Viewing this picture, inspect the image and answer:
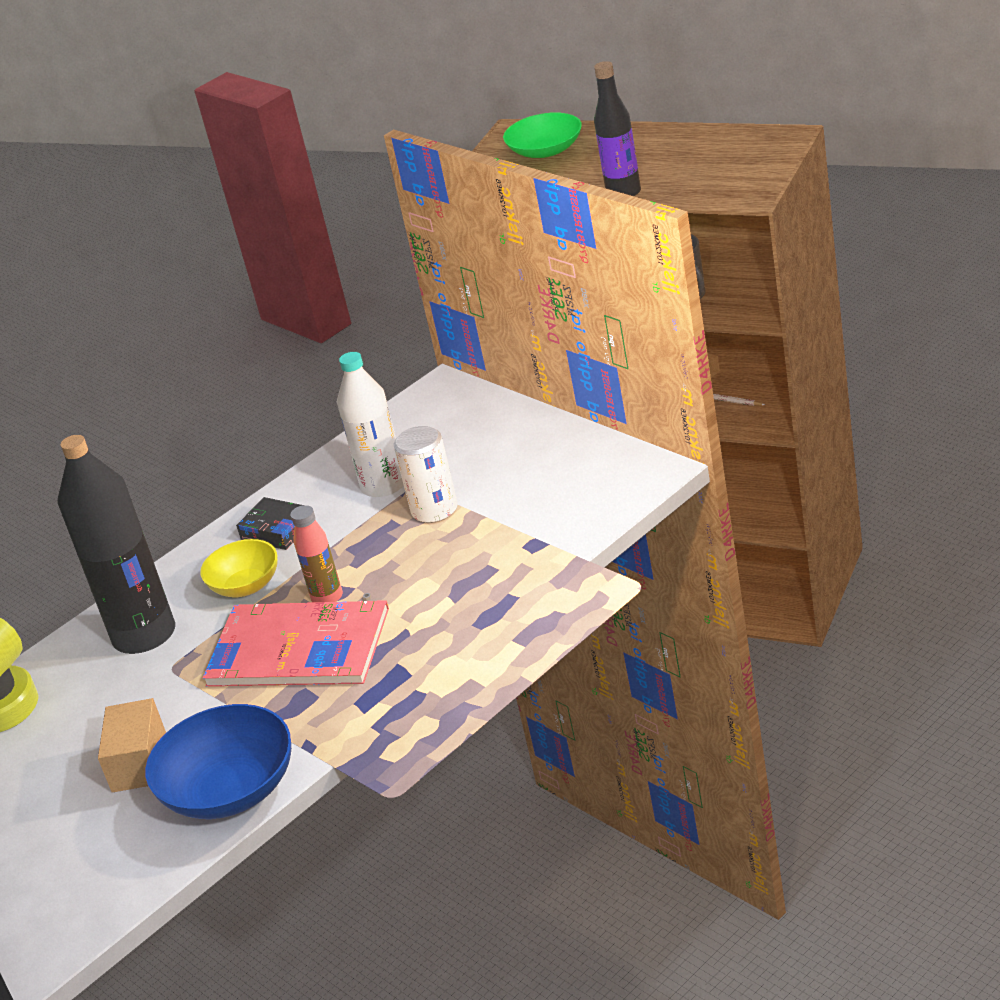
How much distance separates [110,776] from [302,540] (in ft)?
1.292

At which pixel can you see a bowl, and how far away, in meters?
(219, 761), 2.390 meters

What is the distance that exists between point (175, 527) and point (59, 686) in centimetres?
190.1

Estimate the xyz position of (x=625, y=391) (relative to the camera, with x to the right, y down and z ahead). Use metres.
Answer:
(0.174, -0.151, 2.750)

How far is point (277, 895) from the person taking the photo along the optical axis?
11.410ft

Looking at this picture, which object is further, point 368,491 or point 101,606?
point 368,491

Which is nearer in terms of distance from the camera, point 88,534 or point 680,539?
point 88,534

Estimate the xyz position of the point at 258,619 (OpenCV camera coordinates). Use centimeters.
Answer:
(-31.5, 15.6, 258.6)

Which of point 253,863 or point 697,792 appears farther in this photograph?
point 253,863

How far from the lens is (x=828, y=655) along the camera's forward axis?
12.210 feet

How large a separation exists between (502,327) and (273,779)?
87.0cm

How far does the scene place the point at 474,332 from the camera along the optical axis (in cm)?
293.8

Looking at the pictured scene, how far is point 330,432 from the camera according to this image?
4660mm

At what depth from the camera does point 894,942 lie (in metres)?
3.150

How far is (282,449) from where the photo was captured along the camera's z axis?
4.638 m

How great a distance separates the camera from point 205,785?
7.747 ft

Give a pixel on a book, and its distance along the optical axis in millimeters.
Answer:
(297, 644), 2529 millimeters

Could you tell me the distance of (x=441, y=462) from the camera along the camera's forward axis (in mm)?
2669

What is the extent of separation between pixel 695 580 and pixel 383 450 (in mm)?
500
